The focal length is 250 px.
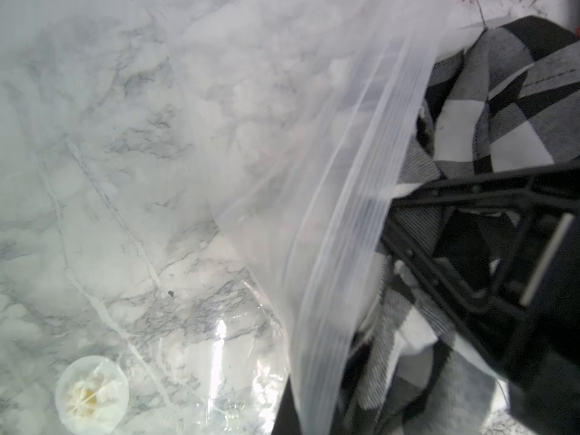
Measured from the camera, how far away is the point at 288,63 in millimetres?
198

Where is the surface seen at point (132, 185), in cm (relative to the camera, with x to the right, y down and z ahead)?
(-11.7, -2.2, 19.6)

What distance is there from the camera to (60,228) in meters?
0.199

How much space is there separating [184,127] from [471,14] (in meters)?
0.230

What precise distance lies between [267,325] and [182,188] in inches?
4.47

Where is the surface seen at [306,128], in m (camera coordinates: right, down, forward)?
(0.014, -0.066, 0.201)

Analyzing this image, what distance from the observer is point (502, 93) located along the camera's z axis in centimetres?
16.2

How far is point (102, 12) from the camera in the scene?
0.201 m

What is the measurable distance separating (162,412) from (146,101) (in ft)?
0.707

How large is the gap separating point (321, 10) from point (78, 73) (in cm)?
18.9

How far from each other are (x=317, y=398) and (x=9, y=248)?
0.254 m

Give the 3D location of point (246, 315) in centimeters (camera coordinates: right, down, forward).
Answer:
(-3.1, 6.8, 18.7)

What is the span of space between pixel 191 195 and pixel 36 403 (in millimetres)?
182

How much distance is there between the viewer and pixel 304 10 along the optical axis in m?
0.196

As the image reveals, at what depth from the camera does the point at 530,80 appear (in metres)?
0.150

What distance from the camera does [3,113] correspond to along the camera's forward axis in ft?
0.670

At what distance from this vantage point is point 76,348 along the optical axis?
0.638 feet

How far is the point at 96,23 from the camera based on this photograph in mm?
201
